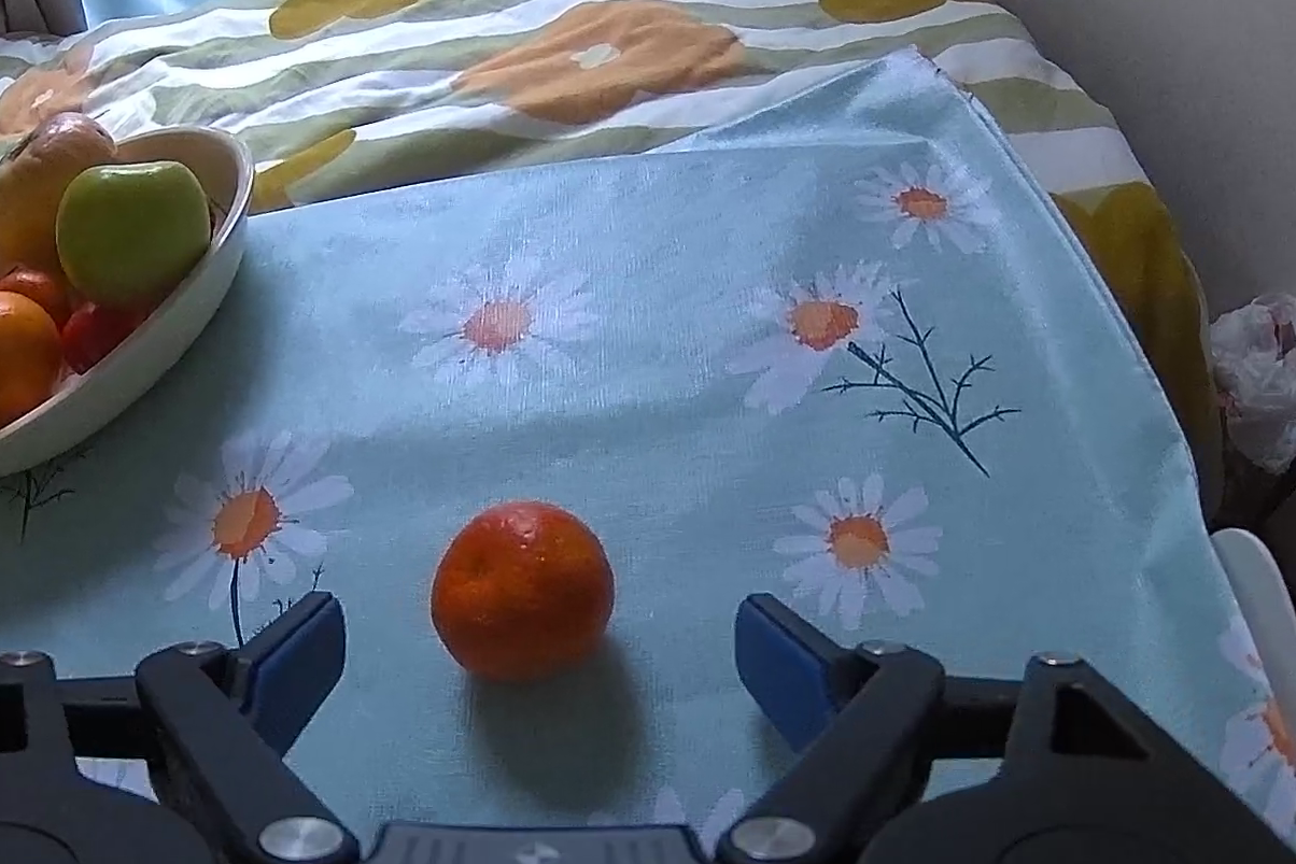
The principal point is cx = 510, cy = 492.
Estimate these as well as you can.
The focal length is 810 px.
**Question:** How is the tangerine positioned relative to the camera? Give its x, y, z in centimetres, where the axes are x forward, y left, z up.
**Answer:** (15.3, 0.1, -3.3)

